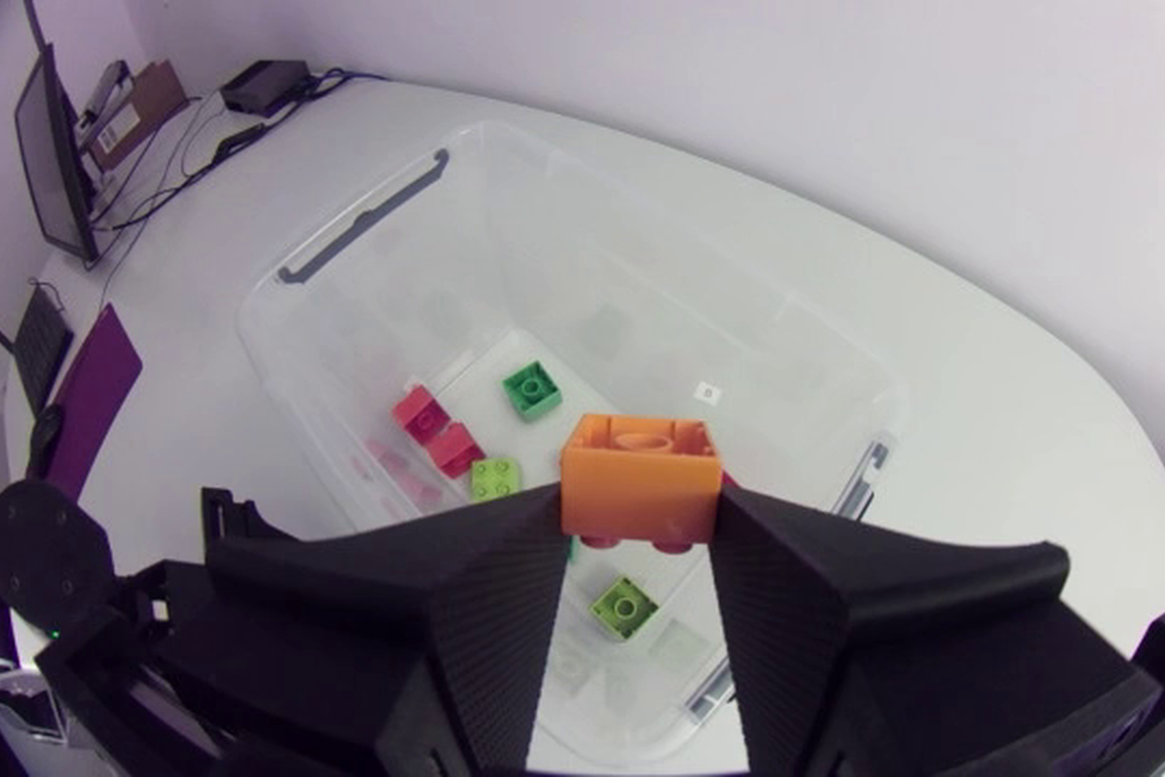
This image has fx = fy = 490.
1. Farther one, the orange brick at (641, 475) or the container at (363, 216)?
container
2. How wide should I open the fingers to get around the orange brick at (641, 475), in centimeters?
3
